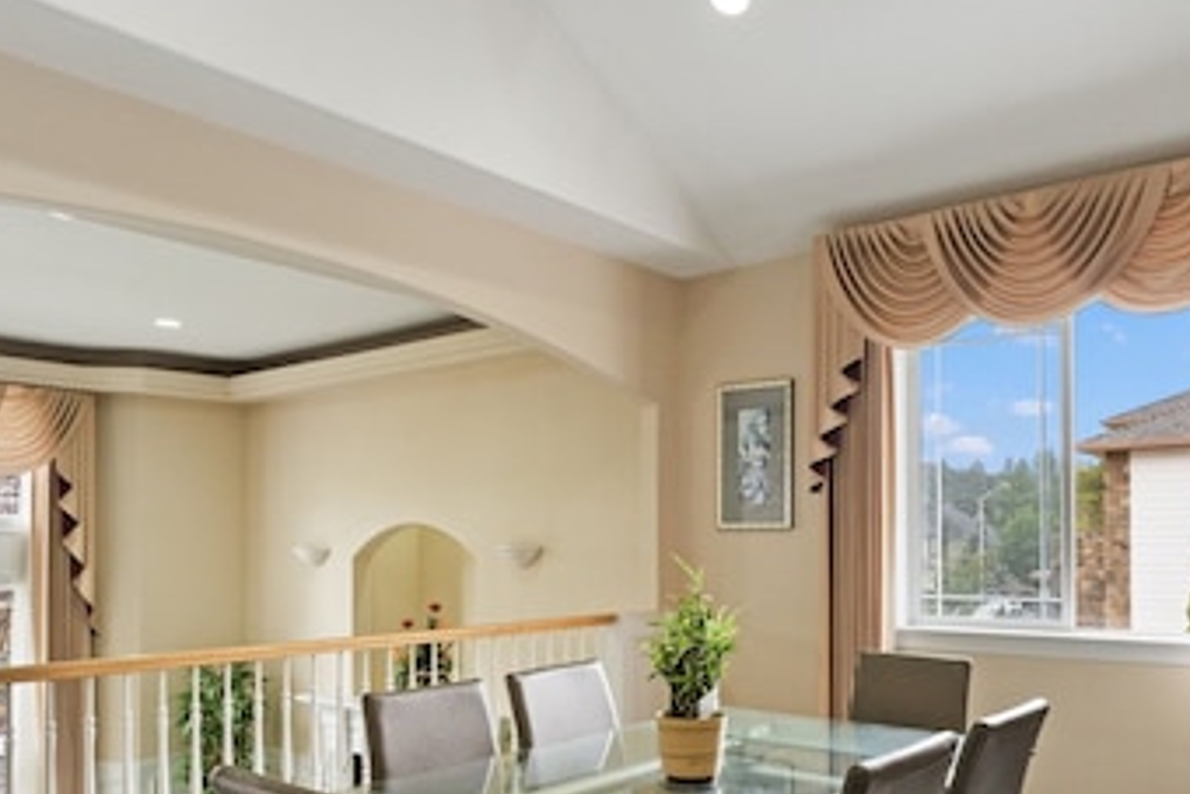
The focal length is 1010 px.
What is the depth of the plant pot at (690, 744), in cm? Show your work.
Opposite edges: (690, 717), (690, 784)
Actual span ≈ 16.6 cm
Span in the image = 784 − 717 = 67 px
Depth = focal length × actual span ÷ span in the image = 1010 × 16.6 ÷ 67 = 250.2 cm
